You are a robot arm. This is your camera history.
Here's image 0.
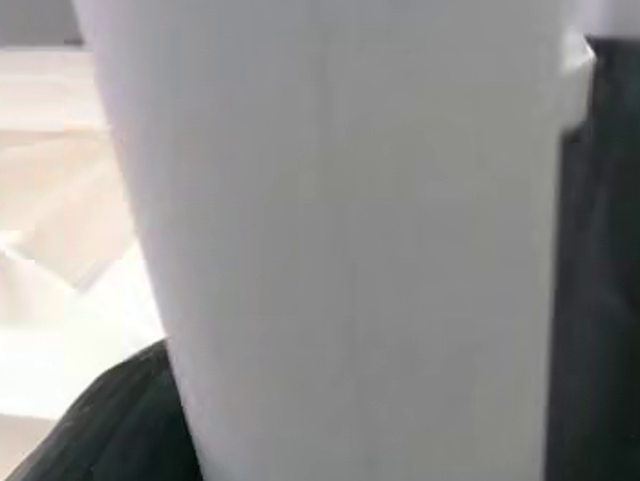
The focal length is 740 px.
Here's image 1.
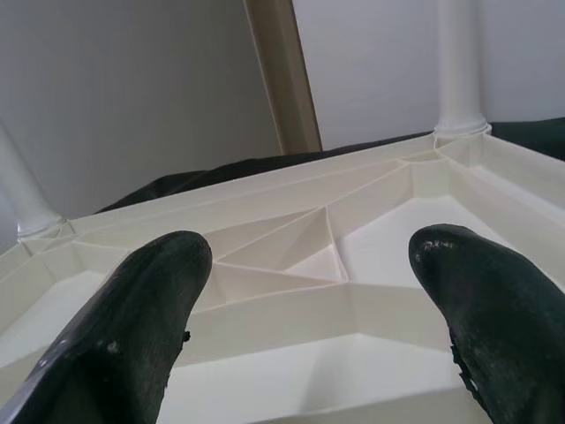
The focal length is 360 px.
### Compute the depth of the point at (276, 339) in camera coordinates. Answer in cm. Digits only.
19.6

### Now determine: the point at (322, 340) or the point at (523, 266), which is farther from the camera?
point at (322, 340)

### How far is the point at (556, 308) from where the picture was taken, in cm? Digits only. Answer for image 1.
6.1

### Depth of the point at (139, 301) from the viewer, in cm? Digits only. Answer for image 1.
6.7

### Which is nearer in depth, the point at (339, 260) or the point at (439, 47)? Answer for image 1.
point at (339, 260)

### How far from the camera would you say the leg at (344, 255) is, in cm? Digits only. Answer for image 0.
5.3

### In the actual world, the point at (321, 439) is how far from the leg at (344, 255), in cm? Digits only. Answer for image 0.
1.7

